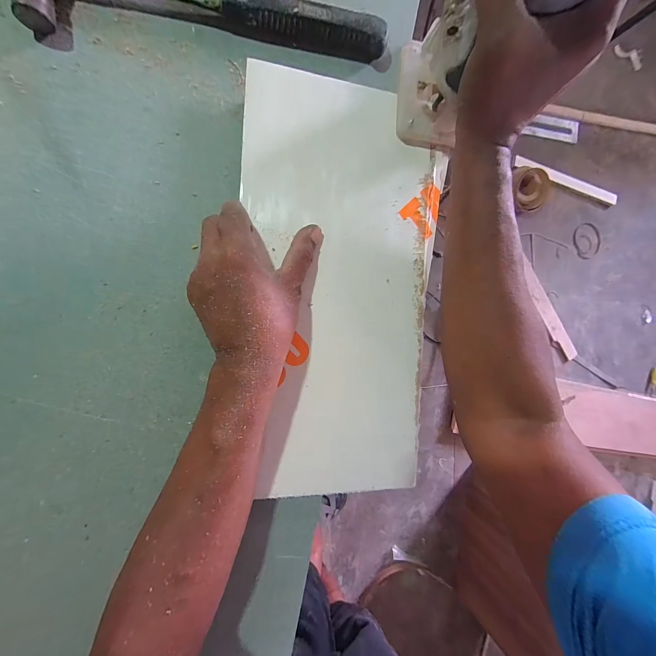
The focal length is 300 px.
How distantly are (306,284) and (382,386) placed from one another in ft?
0.420

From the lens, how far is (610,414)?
1.436 metres

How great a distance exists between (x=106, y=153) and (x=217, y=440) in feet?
0.871

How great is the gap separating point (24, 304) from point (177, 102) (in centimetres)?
22.1

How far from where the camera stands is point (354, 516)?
1.192 meters

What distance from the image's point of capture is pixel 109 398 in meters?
0.259

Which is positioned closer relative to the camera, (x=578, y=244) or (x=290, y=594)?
(x=290, y=594)

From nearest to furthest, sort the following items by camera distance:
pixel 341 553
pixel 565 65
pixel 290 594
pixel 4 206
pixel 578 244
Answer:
pixel 565 65, pixel 4 206, pixel 290 594, pixel 341 553, pixel 578 244

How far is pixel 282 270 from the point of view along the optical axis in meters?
0.247

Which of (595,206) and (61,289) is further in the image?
(595,206)

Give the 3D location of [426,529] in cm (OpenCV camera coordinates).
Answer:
(41.2, 84.7, 124.8)

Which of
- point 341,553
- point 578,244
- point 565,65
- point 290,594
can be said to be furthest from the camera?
point 578,244

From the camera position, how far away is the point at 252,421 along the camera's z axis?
0.220 metres

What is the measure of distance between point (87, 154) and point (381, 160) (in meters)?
0.264

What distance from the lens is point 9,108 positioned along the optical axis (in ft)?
0.799

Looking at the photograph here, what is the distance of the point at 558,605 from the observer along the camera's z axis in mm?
186

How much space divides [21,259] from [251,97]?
23.9 cm

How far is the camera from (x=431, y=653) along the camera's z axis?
4.365 ft

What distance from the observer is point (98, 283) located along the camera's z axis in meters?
0.259

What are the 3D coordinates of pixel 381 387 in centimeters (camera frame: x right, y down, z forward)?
(5.4, 6.1, 30.2)

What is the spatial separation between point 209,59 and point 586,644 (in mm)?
515

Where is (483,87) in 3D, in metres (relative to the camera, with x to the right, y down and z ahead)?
(0.110, -0.170, 0.209)

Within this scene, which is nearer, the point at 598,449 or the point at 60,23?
the point at 60,23
